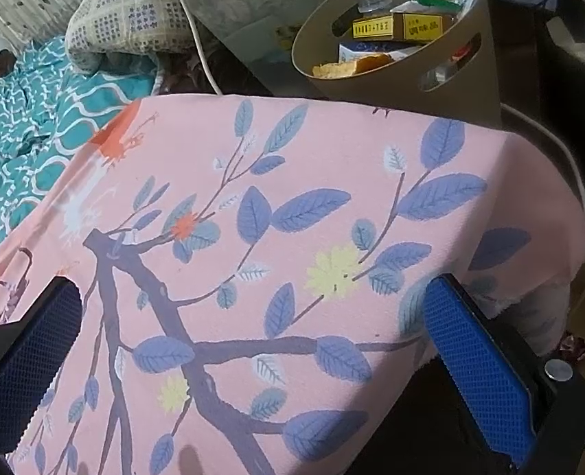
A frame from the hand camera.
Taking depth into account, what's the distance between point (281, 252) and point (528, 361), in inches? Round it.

About 7 in apart.

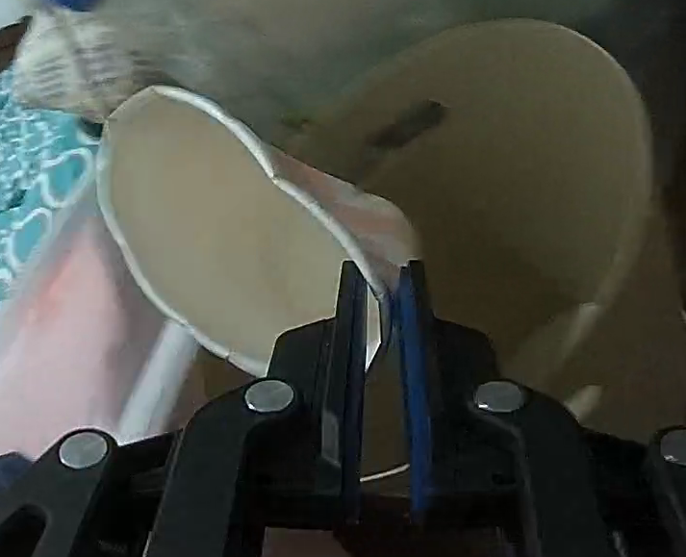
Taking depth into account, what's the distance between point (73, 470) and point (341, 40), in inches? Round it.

About 12 in apart.

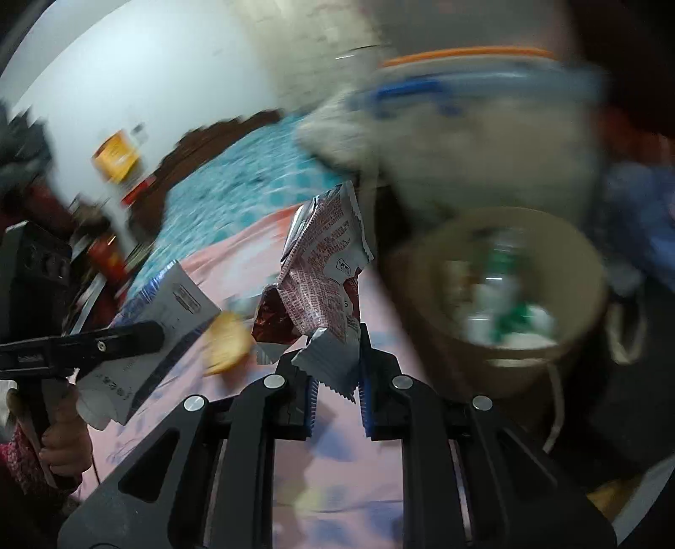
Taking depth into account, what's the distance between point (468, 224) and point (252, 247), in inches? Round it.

About 17 in apart.

